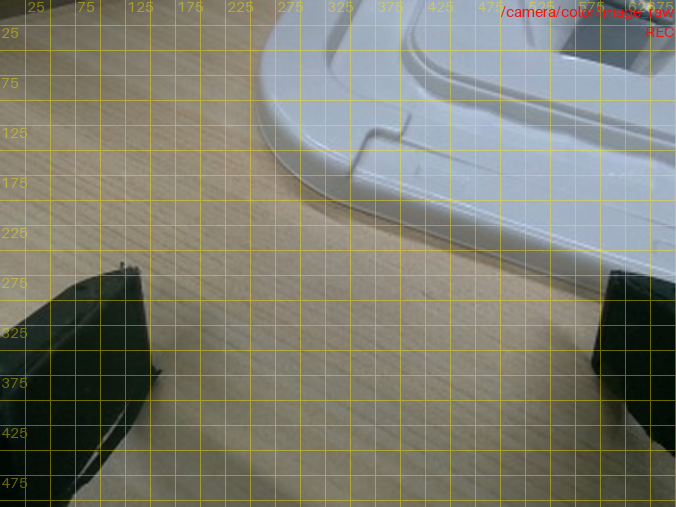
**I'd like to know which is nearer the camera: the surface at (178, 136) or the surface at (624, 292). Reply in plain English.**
That's the surface at (624, 292).

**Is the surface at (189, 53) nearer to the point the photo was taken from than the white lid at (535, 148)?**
No.

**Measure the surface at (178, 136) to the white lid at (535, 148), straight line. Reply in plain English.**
It's about 9.4 cm.

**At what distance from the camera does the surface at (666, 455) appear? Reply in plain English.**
8.9 cm from the camera.

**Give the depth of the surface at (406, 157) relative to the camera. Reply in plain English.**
The camera is 10.8 cm from the surface at (406, 157).

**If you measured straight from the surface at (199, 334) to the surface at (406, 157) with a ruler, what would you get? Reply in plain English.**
Approximately 6.2 cm.

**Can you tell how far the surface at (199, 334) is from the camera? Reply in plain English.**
It's roughly 9.9 cm from the lens.

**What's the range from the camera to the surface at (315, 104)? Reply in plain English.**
Its depth is about 11.2 cm.

